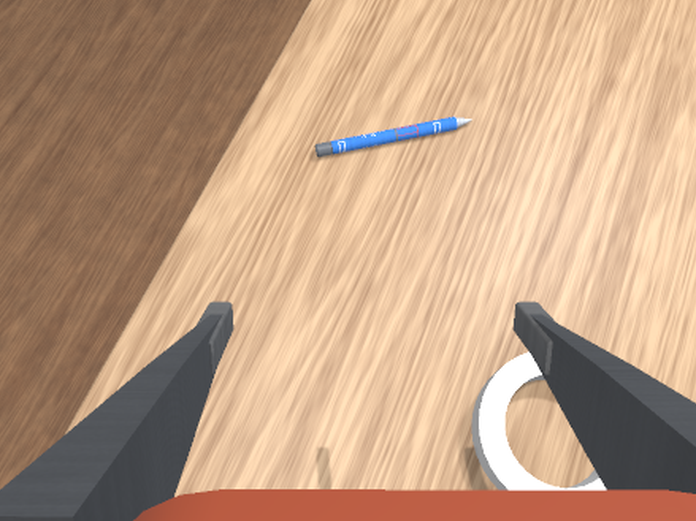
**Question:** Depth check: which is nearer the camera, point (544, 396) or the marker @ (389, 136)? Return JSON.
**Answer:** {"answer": "point (544, 396)"}

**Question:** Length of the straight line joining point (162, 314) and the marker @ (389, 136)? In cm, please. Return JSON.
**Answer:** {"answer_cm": 23.3}

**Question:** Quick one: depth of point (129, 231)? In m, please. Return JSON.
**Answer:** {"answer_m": 1.499}

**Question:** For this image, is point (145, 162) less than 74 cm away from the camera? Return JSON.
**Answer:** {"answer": false}

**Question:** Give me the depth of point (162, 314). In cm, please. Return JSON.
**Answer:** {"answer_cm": 46.5}

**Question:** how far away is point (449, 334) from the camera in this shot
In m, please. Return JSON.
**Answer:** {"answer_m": 0.463}

